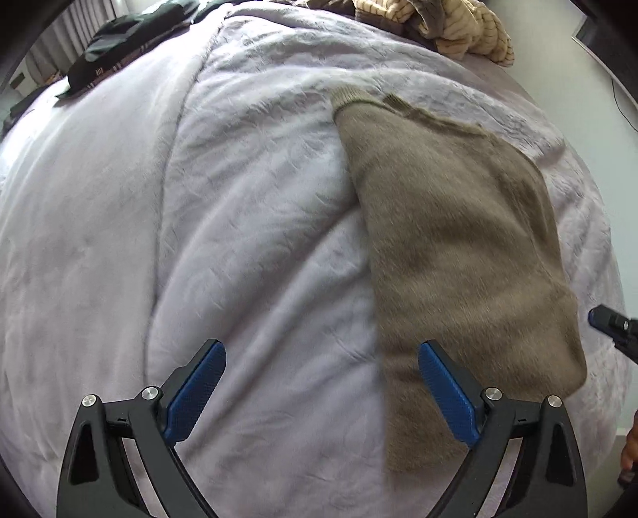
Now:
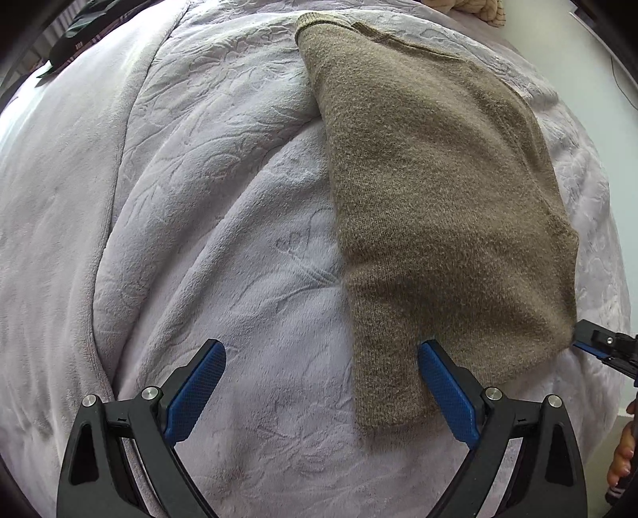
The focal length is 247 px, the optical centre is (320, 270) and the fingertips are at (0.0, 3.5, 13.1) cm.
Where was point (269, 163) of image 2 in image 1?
[315, 254]
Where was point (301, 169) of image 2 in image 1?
[345, 262]
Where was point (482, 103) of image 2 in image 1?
[501, 184]
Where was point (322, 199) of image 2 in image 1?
[362, 289]
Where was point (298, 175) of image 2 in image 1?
[342, 268]
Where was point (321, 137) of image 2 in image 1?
[360, 228]
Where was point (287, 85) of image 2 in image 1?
[329, 170]
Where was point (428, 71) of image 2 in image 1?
[455, 153]
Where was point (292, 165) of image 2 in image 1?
[337, 259]
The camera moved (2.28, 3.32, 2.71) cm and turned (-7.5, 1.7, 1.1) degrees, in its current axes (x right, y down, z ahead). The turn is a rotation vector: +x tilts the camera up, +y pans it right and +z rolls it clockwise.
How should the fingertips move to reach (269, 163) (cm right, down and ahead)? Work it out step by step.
Same point in image 1: (315, 254)
Lens distortion: too large to triangulate
Estimated depth ≈ 13.6 cm
Right of the camera ≈ -3.1 cm
Down from the camera ≈ -6.4 cm
Offset = (right, down, depth) - fingertips = (-3.1, -6.4, 13.6) - (0.0, 3.5, 13.1) = (-3.1, -9.9, 0.5) cm
Would the fingertips close on that exact spot? no
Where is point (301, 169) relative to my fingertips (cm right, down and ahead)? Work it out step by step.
Same point in image 1: (345, 262)
Lens distortion: too large to triangulate
Estimated depth ≈ 13.8 cm
Right of the camera ≈ -1.1 cm
Down from the camera ≈ -6.0 cm
Offset = (right, down, depth) - fingertips = (-1.1, -6.0, 13.8) - (0.0, 3.5, 13.1) = (-1.1, -9.5, 0.7) cm
Would the fingertips close on that exact spot? no
